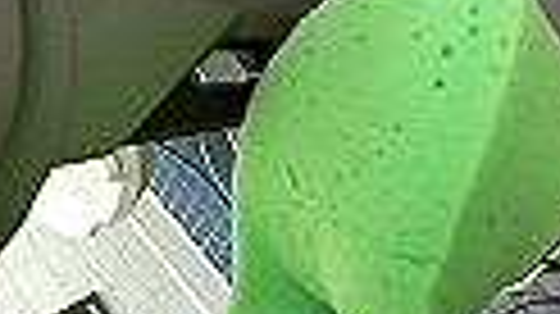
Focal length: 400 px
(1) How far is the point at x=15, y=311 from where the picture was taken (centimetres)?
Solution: 94.0 cm.
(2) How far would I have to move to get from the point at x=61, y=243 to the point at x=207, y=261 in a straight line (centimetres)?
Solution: 37.8 cm.
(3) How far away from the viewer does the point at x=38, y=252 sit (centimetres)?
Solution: 103.8 cm.
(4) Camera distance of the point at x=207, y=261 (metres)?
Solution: 1.169 m.
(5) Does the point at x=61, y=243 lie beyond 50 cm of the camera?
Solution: Yes.
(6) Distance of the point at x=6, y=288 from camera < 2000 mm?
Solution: Yes.
